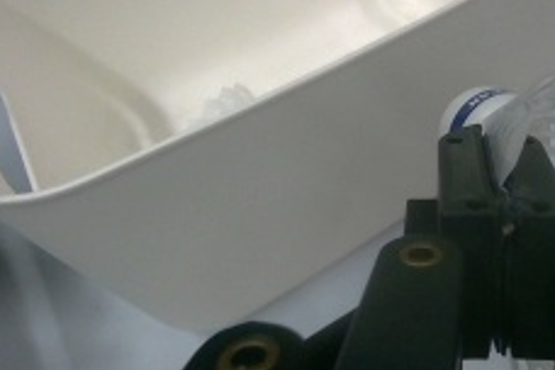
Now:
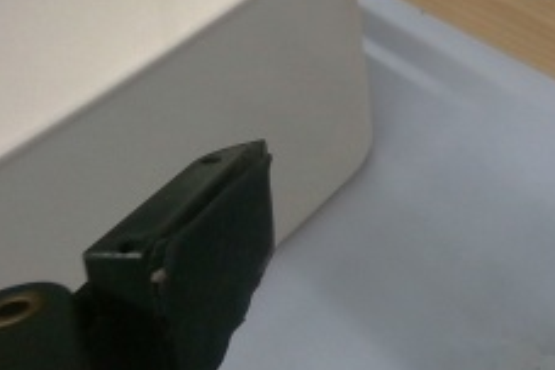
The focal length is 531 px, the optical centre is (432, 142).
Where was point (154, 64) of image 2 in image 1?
[471, 1]
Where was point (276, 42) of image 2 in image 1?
[539, 2]
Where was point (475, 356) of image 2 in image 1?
out of view
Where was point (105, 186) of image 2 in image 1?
[399, 95]
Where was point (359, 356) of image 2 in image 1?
hidden
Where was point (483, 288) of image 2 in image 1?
out of view
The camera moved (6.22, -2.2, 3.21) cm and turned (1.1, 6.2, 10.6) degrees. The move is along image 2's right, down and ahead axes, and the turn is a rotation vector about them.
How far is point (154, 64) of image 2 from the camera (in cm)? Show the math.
Match in image 1: (471, 1)
Lens distortion: small
Without the rotation = (471, 1) rotated by (-1.1, -6.2, -10.6) degrees = (388, 12)
Disparity in x = 388 - 154 = 234 px
Pixels from centre = 388 - 432 = -44 px
Depth = (focal length * move right - pixels from centre * move ahead) / disparity = (531 * 6.22 - (-44) * 3.21) / 234 = (3302.82 - (-141.24)) / 234 = 3444.06 / 234 = 14.7 cm
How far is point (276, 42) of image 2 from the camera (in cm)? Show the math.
Match in image 1: (539, 2)
Lens distortion: small
Without the rotation = (539, 2) rotated by (-1.1, -6.2, -10.6) degrees = (454, 3)
Disparity in x = 454 - 276 = 178 px
Pixels from centre = 454 - 432 = 22 px
Depth = (focal length * move right - pixels from centre * move ahead) / disparity = (531 * 6.22 - 22 * 3.21) / 178 = (3302.82 - 70.62) / 178 = 3232.2 / 178 = 18.2 cm
